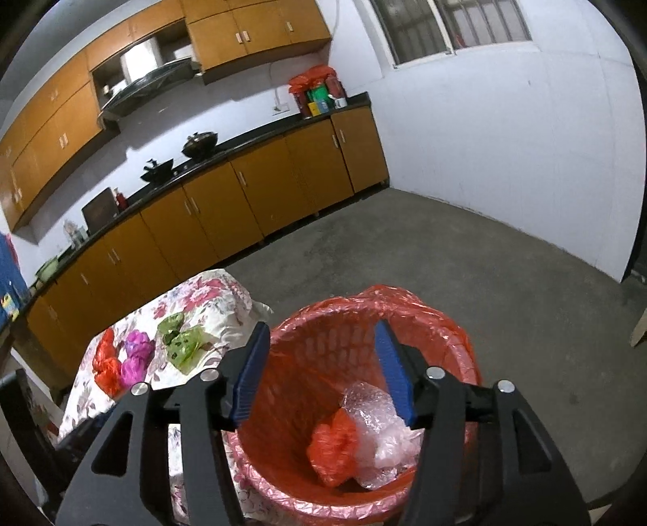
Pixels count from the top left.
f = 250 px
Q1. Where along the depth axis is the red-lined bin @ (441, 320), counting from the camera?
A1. 26.2 centimetres

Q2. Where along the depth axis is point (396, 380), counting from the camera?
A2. 8.2 centimetres

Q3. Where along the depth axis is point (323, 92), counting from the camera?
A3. 180.4 centimetres

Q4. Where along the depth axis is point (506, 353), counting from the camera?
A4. 60.9 centimetres

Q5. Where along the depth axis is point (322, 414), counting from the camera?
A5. 37.3 centimetres

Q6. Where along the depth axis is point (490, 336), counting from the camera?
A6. 68.8 centimetres

